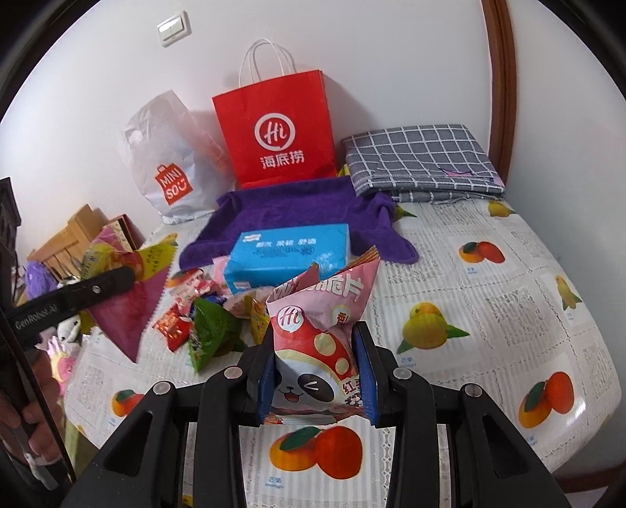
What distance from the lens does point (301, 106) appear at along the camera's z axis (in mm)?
397

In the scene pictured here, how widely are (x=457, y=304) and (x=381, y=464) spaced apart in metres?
0.200

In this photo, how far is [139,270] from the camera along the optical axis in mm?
152

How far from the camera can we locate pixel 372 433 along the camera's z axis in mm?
174

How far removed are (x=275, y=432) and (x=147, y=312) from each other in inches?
6.17

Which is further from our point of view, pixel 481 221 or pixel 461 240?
pixel 481 221

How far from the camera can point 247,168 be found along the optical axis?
497 millimetres

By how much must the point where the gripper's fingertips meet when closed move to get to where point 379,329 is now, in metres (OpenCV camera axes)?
(0.067, 0.034, 0.126)

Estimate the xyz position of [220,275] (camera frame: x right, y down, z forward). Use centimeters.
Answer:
(-14.6, 1.3, 33.8)

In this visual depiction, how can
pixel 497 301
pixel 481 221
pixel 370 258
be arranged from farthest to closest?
pixel 481 221, pixel 497 301, pixel 370 258

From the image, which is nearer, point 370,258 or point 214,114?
point 370,258

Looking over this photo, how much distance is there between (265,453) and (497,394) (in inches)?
9.14

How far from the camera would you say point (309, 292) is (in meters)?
0.105

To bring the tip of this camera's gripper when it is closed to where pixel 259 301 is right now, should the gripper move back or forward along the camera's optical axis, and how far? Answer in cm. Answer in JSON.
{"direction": "forward", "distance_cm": 10.9}

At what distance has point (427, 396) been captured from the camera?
2.51 inches

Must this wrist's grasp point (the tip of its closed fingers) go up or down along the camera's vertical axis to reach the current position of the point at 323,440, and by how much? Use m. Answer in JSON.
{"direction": "down", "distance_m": 0.120}

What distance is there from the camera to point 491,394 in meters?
0.167

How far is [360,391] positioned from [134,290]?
0.173 m

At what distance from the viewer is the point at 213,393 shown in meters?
0.065

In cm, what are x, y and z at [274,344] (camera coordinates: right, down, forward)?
(-1.9, 3.3, 9.8)

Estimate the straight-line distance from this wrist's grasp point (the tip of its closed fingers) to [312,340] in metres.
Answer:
0.036

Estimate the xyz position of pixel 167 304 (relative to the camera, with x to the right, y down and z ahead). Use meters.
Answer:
(-0.248, 0.063, 0.336)

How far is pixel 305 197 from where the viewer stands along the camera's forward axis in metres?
0.506

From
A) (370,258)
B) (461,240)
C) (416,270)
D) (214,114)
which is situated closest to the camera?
(370,258)

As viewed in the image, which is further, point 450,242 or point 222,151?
point 222,151

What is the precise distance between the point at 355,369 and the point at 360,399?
14mm

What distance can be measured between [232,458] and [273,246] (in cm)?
26.7
